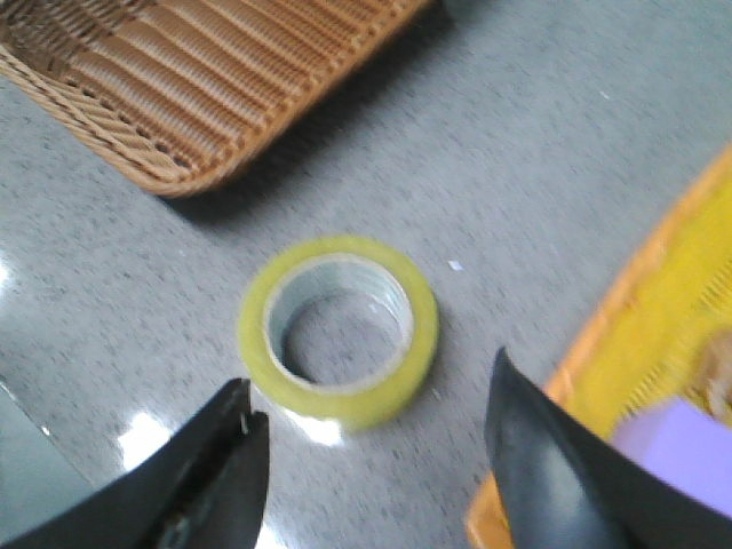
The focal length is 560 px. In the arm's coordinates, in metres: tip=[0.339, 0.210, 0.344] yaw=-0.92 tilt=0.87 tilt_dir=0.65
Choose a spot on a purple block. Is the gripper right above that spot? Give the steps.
Purple block: at (671, 439)
Where the gripper would land: (380, 518)
Error right in the picture ~ 0.131 m
Error up in the picture ~ 0.023 m
Picture right, in the arm's axes = (cos(yaw), sin(yaw)) = (cos(-0.92), sin(-0.92)) = (0.606, -0.796)
Picture up, in the arm's axes = (-sin(yaw), cos(yaw)) = (0.796, 0.606)
Move = error right * picture right + error up * picture up = 0.131 * (0.606, -0.796) + 0.023 * (0.796, 0.606) = (0.098, -0.090) m
New position = tip + move = (0.339, 0.210) + (0.098, -0.090) = (0.437, 0.120) m
Distance to move = sqrt(0.098**2 + (-0.090)**2) = 0.133 m
Lined up (within 0.02 m)? 0.133 >= 0.02, so no
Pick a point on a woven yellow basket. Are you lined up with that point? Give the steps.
Woven yellow basket: at (176, 88)
Where the gripper would land: (380, 518)
Error right in the picture ~ -0.144 m
Error up in the picture ~ 0.297 m
Picture right, in the arm's axes = (cos(yaw), sin(yaw)) = (cos(-0.92), sin(-0.92)) = (0.606, -0.796)
Picture up, in the arm's axes = (-sin(yaw), cos(yaw)) = (0.796, 0.606)
Move = error right * picture right + error up * picture up = -0.144 * (0.606, -0.796) + 0.297 * (0.796, 0.606) = (0.149, 0.295) m
New position = tip + move = (0.339, 0.210) + (0.149, 0.295) = (0.488, 0.505) m
Distance to move = sqrt(0.149**2 + 0.295**2) = 0.330 m
Lined up (within 0.02 m)? 0.330 >= 0.02, so no
